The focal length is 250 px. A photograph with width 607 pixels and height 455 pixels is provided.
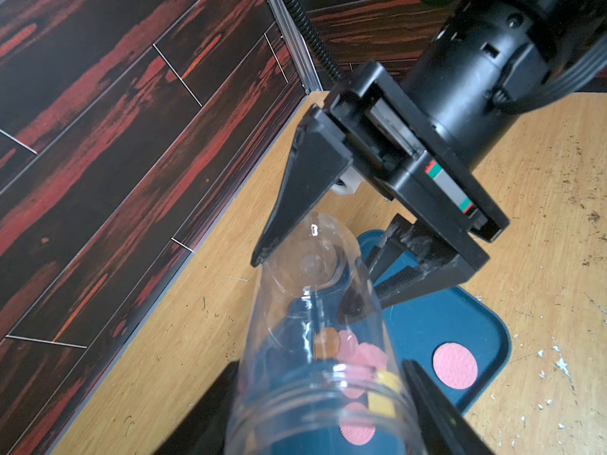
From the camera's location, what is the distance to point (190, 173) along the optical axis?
1.718ft

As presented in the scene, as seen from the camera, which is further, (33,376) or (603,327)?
(33,376)

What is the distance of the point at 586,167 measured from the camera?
0.301 meters

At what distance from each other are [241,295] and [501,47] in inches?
16.52

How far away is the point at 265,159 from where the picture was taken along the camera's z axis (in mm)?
589

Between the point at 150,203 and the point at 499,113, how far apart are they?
520mm

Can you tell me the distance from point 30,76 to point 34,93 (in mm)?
18

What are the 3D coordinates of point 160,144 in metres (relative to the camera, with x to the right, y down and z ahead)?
(-0.253, -0.138, 0.472)

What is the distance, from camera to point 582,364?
22.3 cm

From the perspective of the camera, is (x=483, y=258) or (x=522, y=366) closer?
(x=483, y=258)

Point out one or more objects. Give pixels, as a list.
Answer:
- clear jar (292,300)

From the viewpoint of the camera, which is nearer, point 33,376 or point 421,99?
point 421,99

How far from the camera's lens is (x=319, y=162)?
11.2cm

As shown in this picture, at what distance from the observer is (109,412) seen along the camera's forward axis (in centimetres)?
43.1

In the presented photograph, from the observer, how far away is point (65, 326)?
1.408 ft

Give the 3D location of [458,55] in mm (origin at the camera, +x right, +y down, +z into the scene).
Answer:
(65, -67, 103)

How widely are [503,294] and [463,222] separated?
237 millimetres

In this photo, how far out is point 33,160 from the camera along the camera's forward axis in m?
0.360
